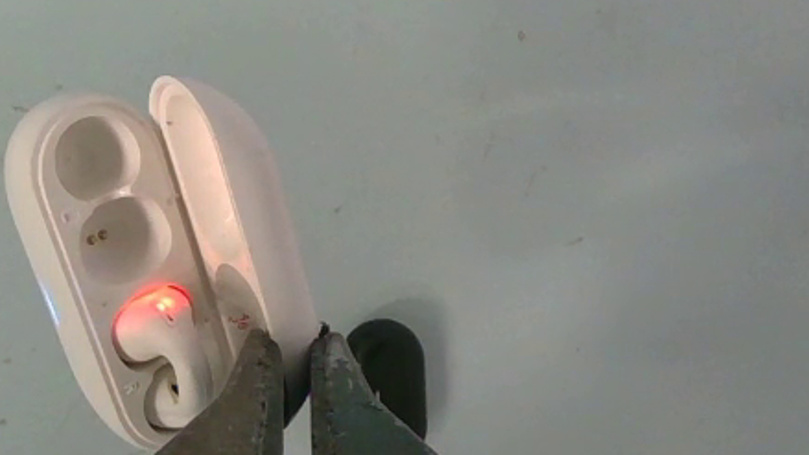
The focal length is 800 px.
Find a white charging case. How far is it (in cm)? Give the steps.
Location: (148, 201)
Opposite edges: (45, 295), (284, 203)
Apparent size = √((284 - 45)² + (295 - 203)²) = 256 px
Actual size ≈ 4.4 cm
Distance from the camera = focal length · actual size / apparent size = 800 · 4.4 / 256 = 13.8 cm
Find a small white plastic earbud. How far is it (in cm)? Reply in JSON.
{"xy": [152, 330], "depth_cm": 13.7}
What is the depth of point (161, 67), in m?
0.333
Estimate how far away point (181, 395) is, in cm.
13.9
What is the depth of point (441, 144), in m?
0.374
